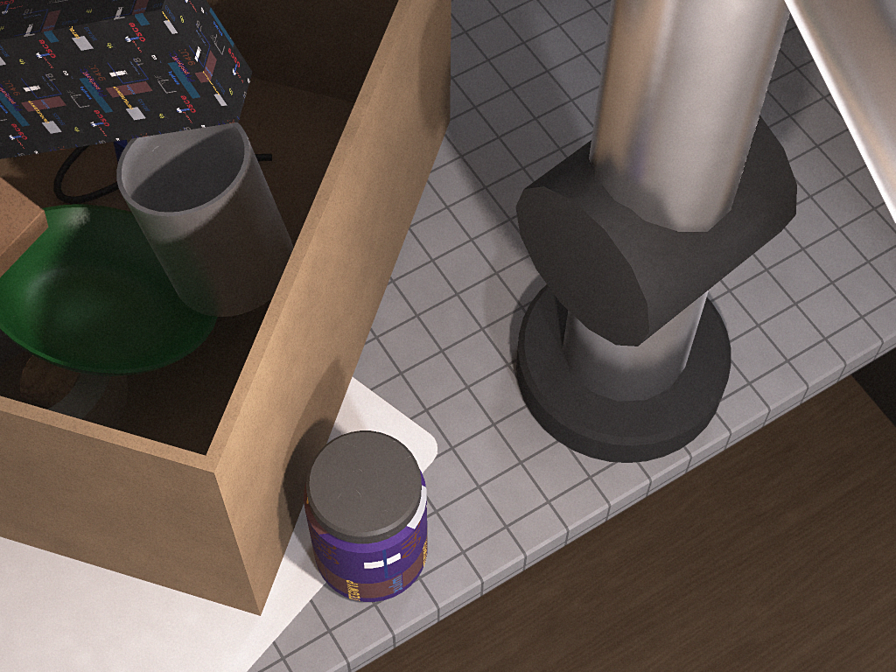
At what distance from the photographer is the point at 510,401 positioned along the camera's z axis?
3.313 feet

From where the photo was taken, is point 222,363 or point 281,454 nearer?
point 281,454

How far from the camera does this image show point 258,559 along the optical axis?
88.8 cm

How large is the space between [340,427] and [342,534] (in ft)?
0.525

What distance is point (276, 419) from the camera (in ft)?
2.757

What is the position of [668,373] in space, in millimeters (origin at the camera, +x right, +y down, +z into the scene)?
(140, 24, 953)

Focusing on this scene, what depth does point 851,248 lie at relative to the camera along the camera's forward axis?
42.12 inches

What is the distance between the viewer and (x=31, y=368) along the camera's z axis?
0.978 meters

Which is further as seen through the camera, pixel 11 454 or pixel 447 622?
pixel 447 622

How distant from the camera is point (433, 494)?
3.204 ft

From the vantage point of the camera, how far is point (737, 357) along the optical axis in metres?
1.027

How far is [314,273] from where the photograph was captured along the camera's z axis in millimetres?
835

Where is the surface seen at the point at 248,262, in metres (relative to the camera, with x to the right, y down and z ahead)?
(-0.123, -0.046, 0.931)

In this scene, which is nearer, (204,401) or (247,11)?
(204,401)

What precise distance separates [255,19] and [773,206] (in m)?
0.431

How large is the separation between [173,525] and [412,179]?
0.323 meters

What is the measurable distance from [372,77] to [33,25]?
19.4cm
